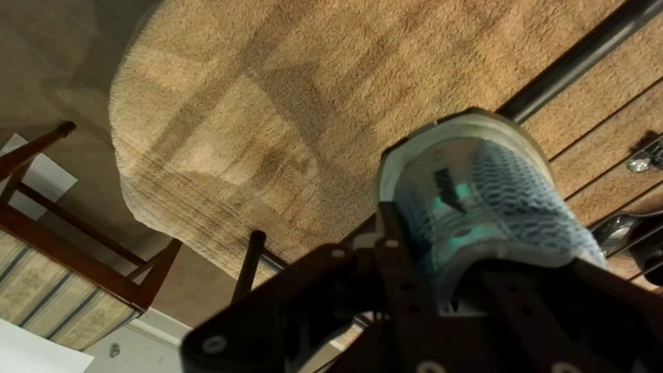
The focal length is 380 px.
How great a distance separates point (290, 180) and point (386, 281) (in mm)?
295

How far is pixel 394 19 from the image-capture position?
0.308m

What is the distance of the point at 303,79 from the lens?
0.335m

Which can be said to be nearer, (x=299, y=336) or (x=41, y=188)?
(x=299, y=336)

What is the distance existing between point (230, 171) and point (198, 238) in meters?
0.098

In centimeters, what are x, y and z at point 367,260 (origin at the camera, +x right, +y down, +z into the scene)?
(1.1, 2.4, 12.6)

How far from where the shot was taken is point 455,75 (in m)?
0.326

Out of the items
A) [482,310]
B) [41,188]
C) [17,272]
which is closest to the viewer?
[482,310]

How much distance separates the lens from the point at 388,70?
329mm

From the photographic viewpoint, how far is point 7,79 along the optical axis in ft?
4.248

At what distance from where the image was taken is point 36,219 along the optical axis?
149.4cm

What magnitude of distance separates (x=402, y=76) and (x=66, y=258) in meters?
1.048

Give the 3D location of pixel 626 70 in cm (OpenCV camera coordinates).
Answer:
(24.3, -9.8, 31.7)

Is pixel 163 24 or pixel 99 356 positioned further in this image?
pixel 99 356

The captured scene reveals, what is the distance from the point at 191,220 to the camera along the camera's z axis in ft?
1.361

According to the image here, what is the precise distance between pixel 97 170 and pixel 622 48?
162.4cm

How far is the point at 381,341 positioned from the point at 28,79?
1.645 m

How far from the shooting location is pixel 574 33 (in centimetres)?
30.5

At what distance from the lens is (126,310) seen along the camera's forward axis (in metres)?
0.945

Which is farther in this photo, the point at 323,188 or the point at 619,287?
the point at 323,188

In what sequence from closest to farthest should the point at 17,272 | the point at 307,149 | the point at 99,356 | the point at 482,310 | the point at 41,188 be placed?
the point at 482,310, the point at 307,149, the point at 17,272, the point at 99,356, the point at 41,188

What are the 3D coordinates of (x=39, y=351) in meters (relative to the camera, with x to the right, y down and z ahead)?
(-0.754, 0.419, 0.973)

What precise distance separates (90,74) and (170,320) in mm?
1006
